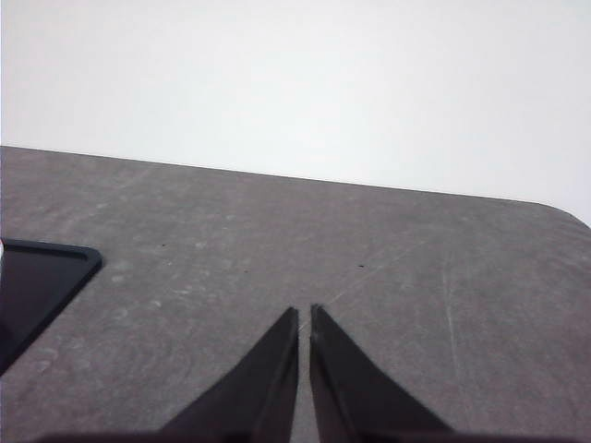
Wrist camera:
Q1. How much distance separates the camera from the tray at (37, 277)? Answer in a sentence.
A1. The tray at (37, 277) appears at a camera distance of 0.389 meters.

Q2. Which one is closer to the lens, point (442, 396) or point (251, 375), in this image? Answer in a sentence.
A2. Between point (251, 375) and point (442, 396), the nearer to the camera turns out to be point (251, 375).

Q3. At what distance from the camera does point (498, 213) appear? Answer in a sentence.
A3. In camera coordinates, point (498, 213) has a depth of 0.683 meters.

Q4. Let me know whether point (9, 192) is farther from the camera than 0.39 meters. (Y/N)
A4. Y

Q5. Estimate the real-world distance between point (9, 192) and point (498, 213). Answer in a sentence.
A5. Going straight from point (9, 192) to point (498, 213) covers 0.720 meters.

